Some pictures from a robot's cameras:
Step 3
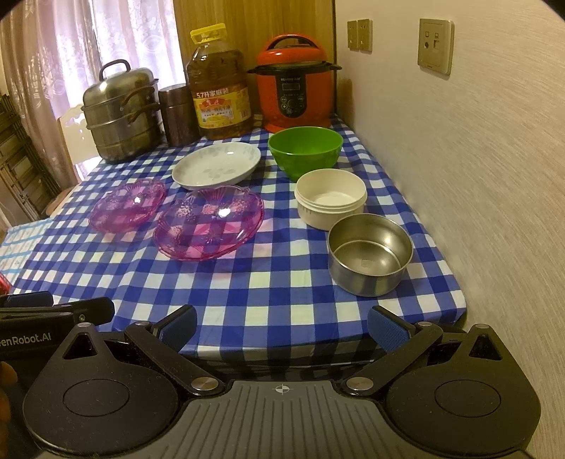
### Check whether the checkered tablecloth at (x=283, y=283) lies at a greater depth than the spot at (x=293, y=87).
no

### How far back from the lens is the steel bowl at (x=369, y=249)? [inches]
about 14.6 in

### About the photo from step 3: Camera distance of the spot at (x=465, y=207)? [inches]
about 11.4 in

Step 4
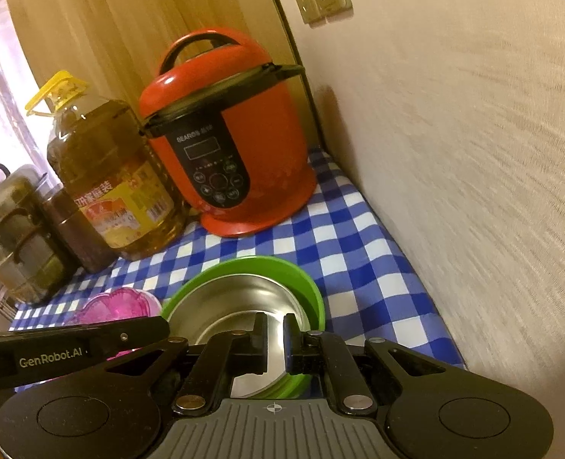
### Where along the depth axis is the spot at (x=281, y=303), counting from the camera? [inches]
about 7.9 in

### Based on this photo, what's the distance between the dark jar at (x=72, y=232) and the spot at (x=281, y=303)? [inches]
about 19.4 in

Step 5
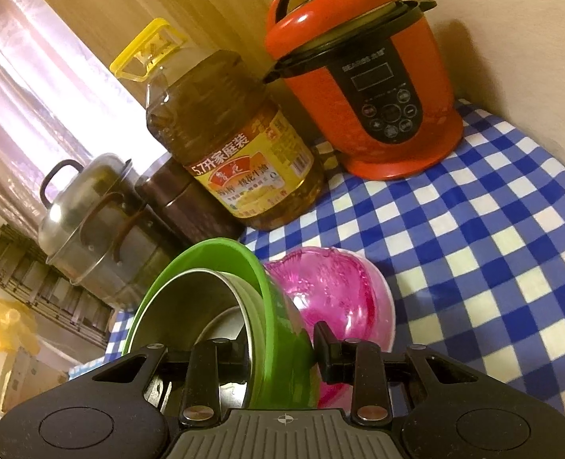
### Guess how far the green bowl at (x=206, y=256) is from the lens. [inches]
about 6.7 in

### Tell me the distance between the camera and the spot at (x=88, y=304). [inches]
about 77.0 in

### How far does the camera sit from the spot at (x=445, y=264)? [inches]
about 10.1 in

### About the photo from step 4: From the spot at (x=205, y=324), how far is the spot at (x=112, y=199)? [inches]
about 11.5 in

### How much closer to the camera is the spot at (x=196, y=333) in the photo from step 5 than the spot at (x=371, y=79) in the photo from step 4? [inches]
2.2 in

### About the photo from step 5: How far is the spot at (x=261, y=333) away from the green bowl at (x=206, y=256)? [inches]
about 3.1 in

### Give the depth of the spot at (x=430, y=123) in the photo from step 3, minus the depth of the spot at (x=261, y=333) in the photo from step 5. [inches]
9.1 in

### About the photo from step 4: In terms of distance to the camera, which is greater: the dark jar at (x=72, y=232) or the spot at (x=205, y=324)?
the dark jar at (x=72, y=232)

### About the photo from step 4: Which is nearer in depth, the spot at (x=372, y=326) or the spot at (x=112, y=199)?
the spot at (x=372, y=326)

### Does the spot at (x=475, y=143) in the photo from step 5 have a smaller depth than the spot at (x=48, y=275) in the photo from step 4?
yes

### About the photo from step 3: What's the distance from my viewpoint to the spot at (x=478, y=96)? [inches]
about 8.3 in

